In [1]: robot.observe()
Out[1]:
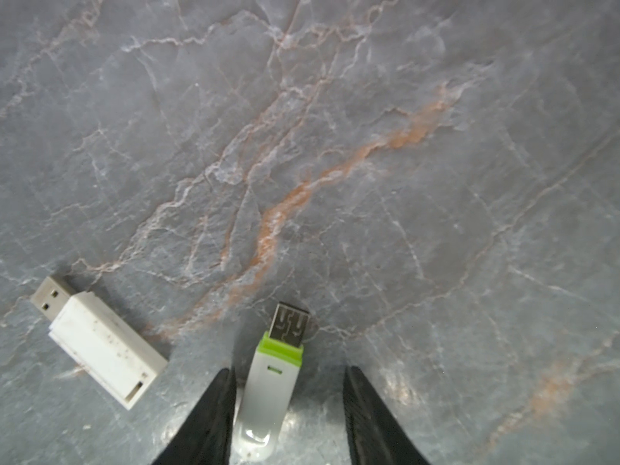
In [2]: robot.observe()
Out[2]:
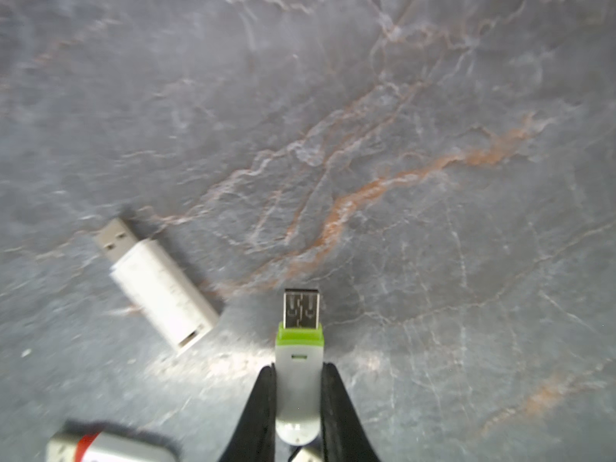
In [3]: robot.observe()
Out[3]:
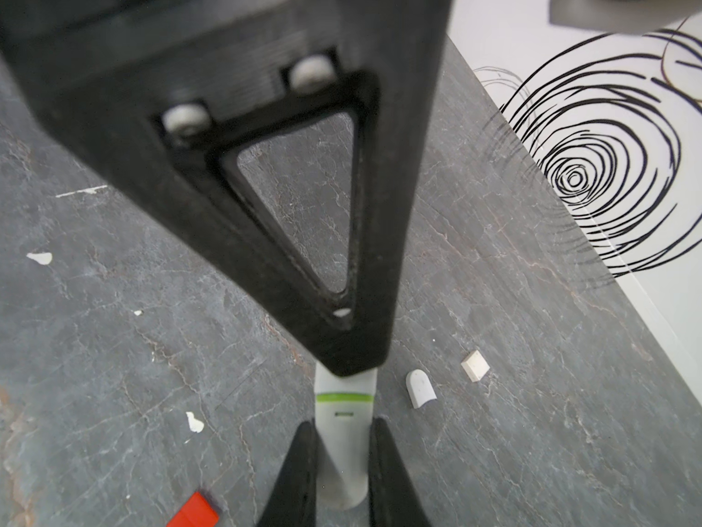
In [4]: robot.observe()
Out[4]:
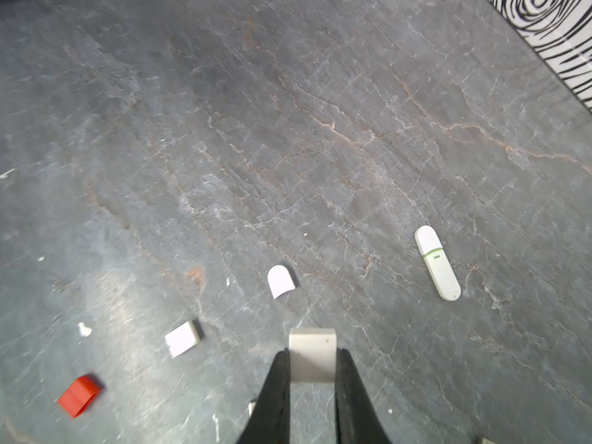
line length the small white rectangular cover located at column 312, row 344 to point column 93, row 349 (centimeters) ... 18.5
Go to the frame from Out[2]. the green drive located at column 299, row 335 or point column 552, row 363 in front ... green drive located at column 299, row 335
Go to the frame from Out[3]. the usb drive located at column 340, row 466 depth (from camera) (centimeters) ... 9.3
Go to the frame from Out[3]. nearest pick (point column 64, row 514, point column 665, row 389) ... point column 64, row 514
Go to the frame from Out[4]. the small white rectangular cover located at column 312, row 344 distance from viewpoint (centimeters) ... 9.3
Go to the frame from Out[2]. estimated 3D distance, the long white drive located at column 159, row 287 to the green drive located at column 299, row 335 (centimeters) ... 5.5
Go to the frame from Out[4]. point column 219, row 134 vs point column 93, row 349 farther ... point column 219, row 134
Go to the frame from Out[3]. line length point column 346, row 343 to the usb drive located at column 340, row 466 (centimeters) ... 4.2
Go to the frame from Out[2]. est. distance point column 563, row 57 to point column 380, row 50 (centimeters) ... 6.3
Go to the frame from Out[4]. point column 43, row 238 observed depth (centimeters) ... 21.1
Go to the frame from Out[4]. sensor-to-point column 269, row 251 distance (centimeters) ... 21.0
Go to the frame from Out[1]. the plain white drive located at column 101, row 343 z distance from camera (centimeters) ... 8.8
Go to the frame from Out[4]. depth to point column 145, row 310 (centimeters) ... 19.7
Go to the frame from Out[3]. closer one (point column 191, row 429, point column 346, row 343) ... point column 346, row 343
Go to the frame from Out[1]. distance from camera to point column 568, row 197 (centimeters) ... 9.6
